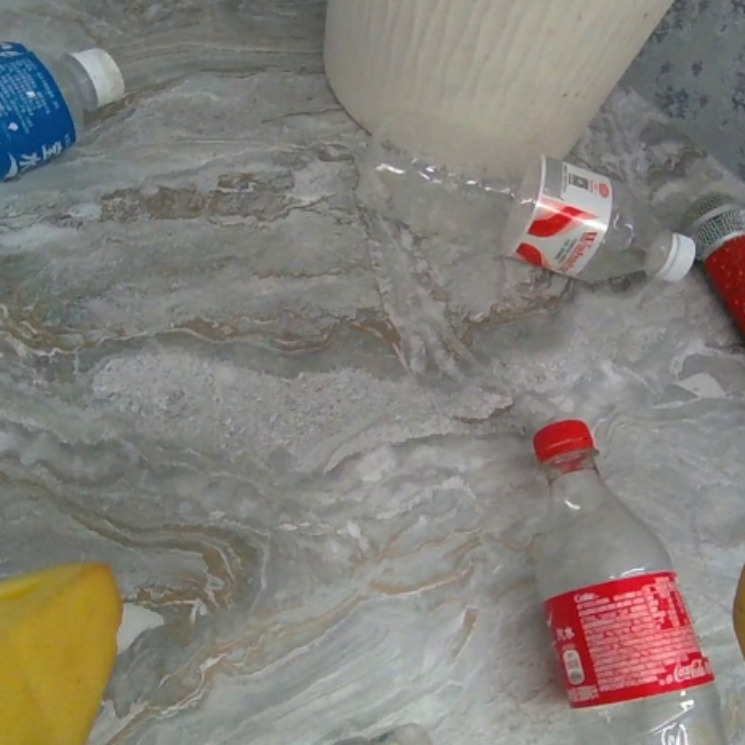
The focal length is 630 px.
What vertical offset, in the gripper frame, lies between the red-capped bottle seen at (624, 601) and the gripper's approach axis? [metres] 0.134 metres down
In which direction and by how much should the end effector translate sideways to align with the red-capped bottle seen at (624, 601)? [metres] 0.086 metres right
